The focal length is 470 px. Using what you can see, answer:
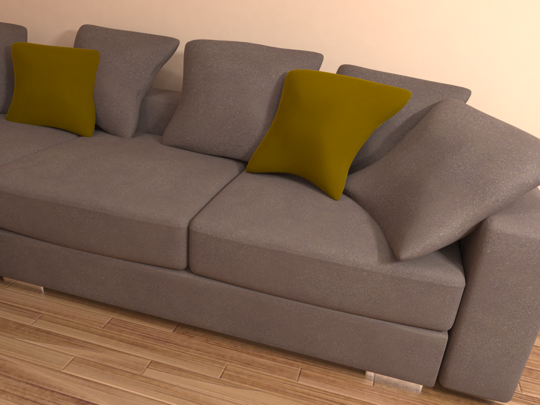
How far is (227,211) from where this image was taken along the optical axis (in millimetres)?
1870

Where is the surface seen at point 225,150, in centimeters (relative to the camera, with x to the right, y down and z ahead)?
(-23, -27, 241)

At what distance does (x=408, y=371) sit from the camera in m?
1.76

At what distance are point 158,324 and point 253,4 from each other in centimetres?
193

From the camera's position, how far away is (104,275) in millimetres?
2004

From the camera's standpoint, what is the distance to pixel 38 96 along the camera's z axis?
8.46ft

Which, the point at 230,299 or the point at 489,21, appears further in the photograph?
the point at 489,21

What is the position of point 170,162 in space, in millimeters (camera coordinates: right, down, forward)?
(-484, -193, 2265)

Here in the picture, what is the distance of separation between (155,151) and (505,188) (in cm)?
164

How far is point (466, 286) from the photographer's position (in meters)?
1.60

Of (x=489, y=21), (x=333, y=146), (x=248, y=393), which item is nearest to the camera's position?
(x=248, y=393)

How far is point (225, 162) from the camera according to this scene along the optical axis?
2410 mm

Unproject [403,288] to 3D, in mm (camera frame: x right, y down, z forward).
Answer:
(464, 301, 1631)

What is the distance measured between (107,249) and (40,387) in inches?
21.8

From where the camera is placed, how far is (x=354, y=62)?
2786 mm

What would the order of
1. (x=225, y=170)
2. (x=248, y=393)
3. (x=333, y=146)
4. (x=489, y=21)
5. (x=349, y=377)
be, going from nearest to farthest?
(x=248, y=393)
(x=349, y=377)
(x=333, y=146)
(x=225, y=170)
(x=489, y=21)

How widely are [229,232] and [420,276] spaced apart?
70cm

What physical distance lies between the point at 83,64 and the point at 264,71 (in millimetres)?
1069

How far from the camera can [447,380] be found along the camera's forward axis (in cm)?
174

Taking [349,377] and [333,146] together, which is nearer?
[349,377]

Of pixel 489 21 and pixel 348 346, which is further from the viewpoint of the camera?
pixel 489 21

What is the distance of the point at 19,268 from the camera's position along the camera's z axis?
213cm

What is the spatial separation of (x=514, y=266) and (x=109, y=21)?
2.83m
